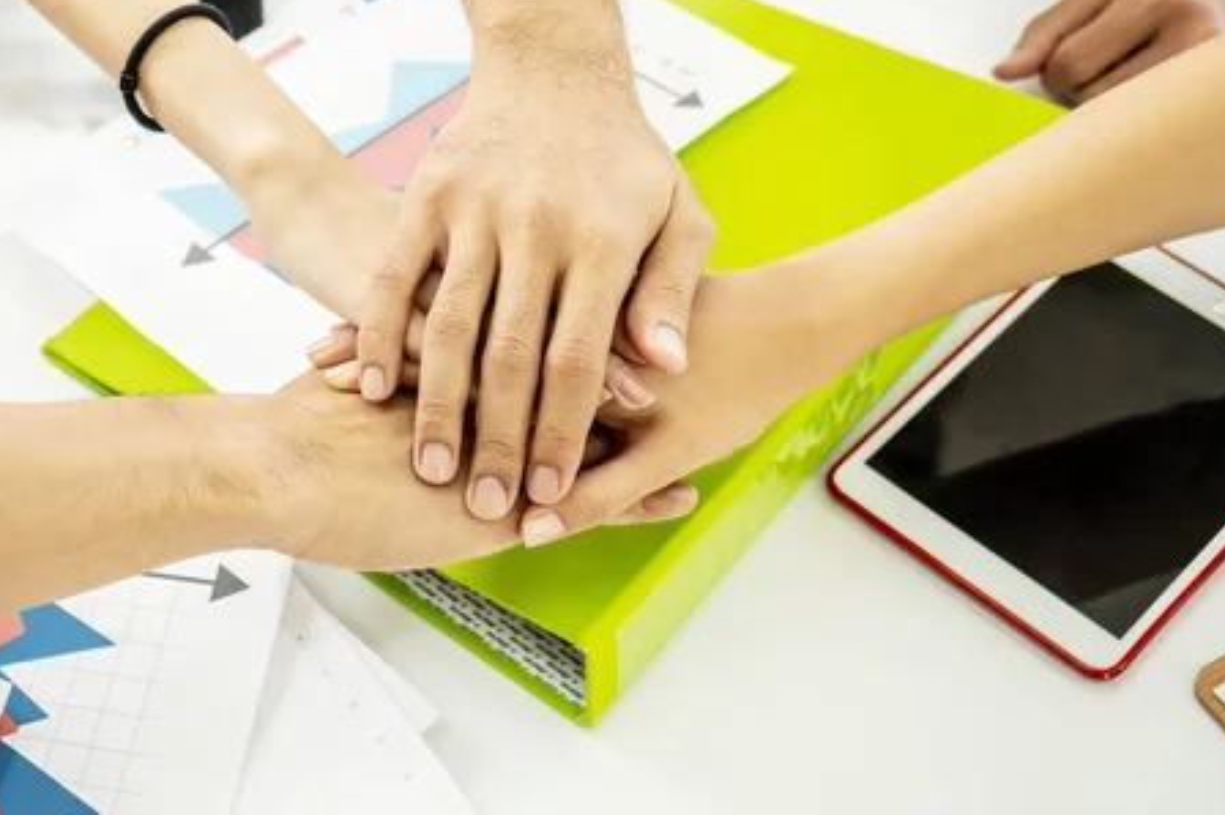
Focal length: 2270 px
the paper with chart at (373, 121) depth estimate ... 0.961m
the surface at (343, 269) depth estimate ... 0.876m
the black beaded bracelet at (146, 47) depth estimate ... 0.943m
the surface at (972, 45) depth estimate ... 1.045m
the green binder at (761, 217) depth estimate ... 0.927m
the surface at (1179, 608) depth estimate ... 0.817m
